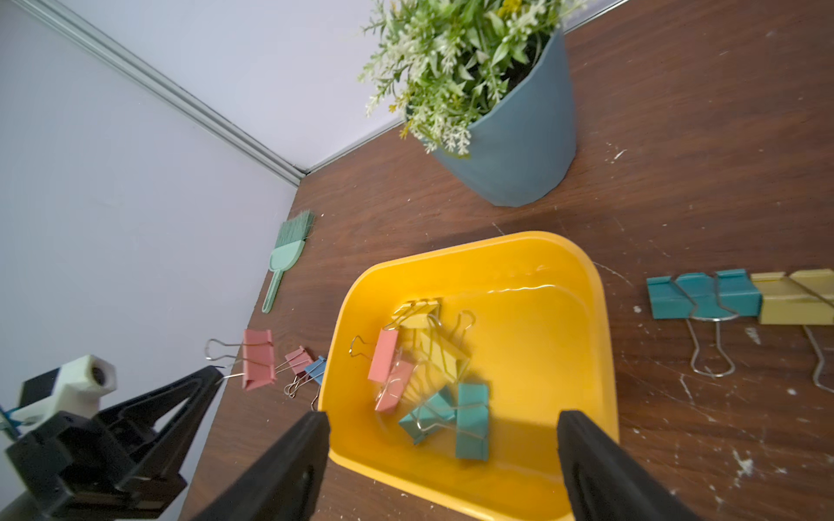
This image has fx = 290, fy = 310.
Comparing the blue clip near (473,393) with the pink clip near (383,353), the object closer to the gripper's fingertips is the blue clip.
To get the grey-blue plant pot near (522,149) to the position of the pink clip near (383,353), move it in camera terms 12 cm left, 17 cm down and 9 cm forward.
